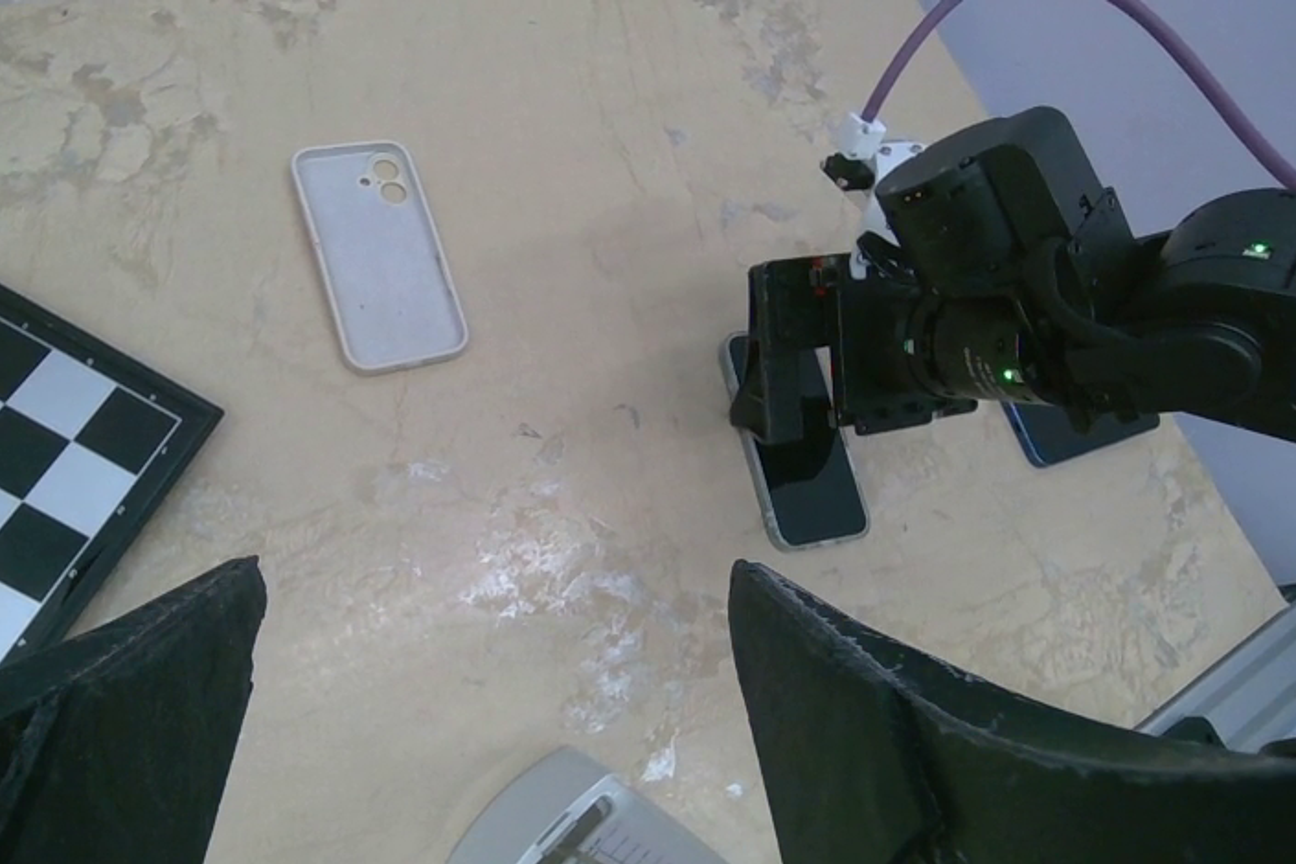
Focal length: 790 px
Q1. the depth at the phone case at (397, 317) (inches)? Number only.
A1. 18.7

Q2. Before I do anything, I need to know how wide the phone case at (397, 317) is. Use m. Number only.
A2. 0.074

